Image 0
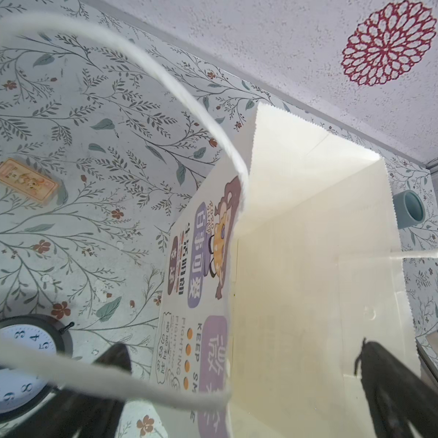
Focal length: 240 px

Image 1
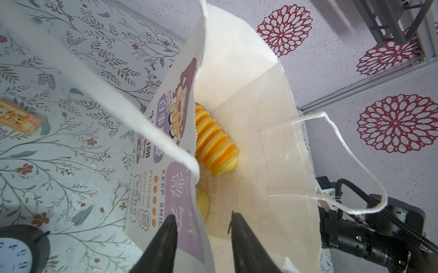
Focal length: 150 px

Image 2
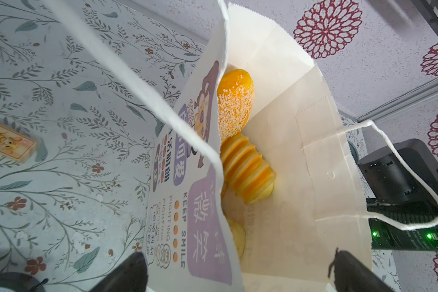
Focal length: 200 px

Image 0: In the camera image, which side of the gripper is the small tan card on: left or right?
left
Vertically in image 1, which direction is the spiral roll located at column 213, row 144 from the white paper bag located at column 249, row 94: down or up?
down
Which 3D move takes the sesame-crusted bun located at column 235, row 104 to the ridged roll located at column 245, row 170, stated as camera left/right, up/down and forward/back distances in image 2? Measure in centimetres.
1.2 to the right, then 7.1 down, then 4.8 forward
